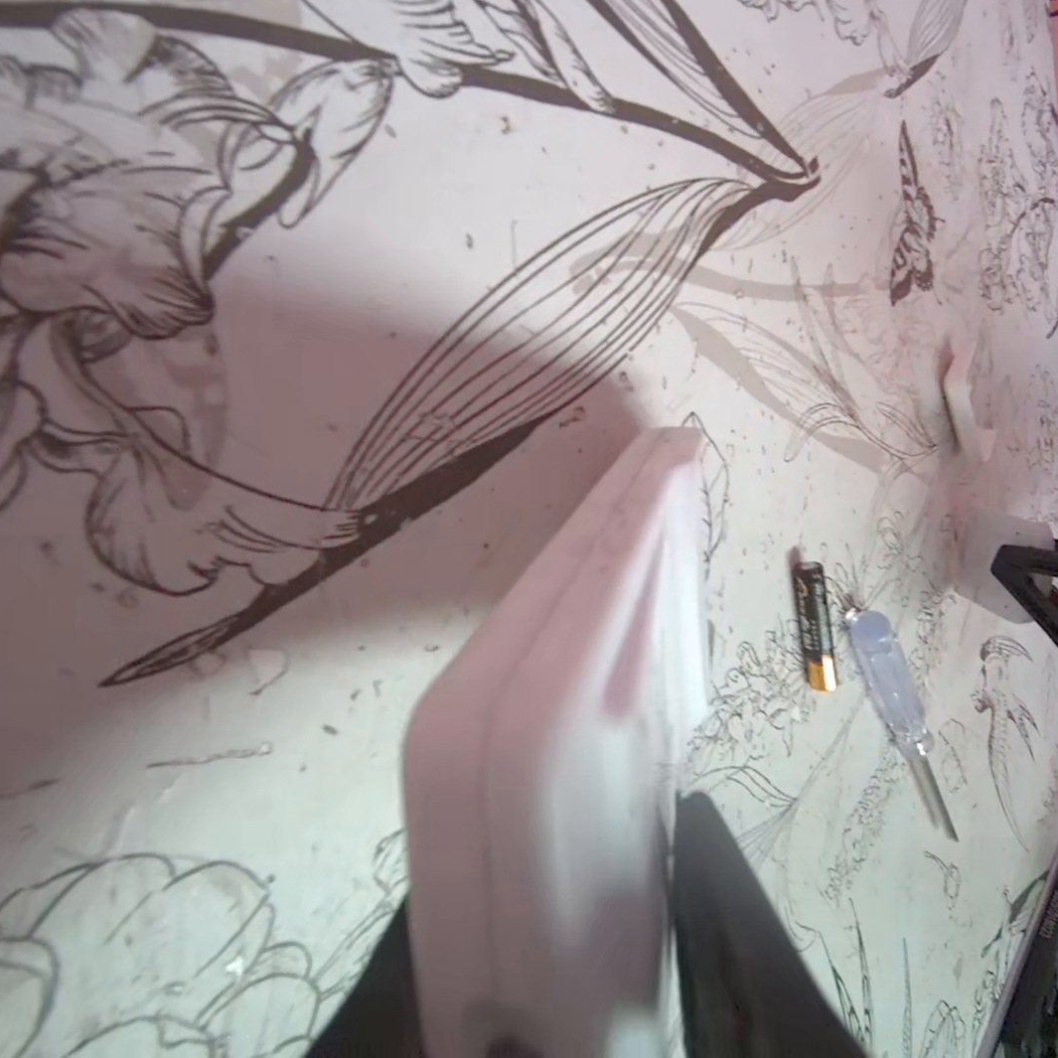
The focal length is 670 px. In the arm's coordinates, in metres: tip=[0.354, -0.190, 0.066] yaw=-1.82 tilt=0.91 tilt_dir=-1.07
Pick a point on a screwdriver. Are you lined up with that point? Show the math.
Screwdriver: at (883, 663)
Spot straight below the gripper: (383, 743)
Offset right in the image ≈ 0.212 m
Offset up in the image ≈ -0.012 m, ignoring height (the point only appears above the landing spot because of the viewpoint)
Image right, in the arm's axes = (cos(yaw), sin(yaw)) = (cos(-1.82), sin(-1.82)) = (-0.247, -0.969)
Image up, in the arm's axes = (-sin(yaw), cos(yaw)) = (0.969, -0.247)
Move = offset right * image right + offset up * image up = 0.212 * (-0.247, -0.969) + (-0.012) * (0.969, -0.247) = (-0.064, -0.202) m
Goal = tip + move = (0.354, -0.190) + (-0.064, -0.202) = (0.290, -0.392) m
Distance to move = sqrt((-0.064)^2 + (-0.202)^2) = 0.212 m
Lined up (within 0.02 m)? 0.212 >= 0.02, so no
